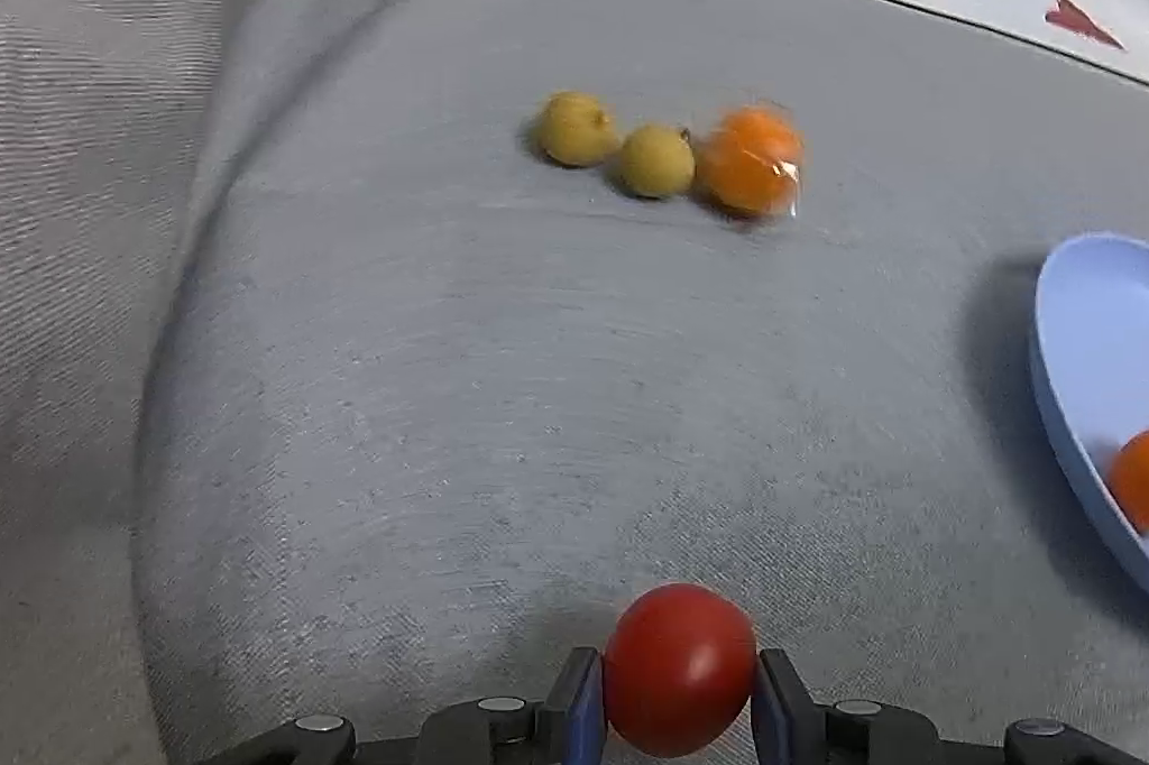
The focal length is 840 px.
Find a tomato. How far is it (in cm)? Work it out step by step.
Pixel: (683, 646)
Edges: (636, 747), (717, 596)
Size in the image = sqrt((717 - 636)^2 + (747 - 596)^2) = 171 px
Physical size ≈ 3.1 cm
Depth = focal length * physical size / size in the image = 840 * 3.1 / 171 = 15.2 cm
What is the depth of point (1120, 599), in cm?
25.7
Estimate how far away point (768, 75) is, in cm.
35.1
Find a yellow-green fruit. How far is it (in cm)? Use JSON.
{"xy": [578, 135], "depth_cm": 27.0}
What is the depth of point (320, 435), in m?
0.205
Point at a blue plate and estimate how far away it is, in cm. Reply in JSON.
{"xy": [1132, 337], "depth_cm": 32.8}
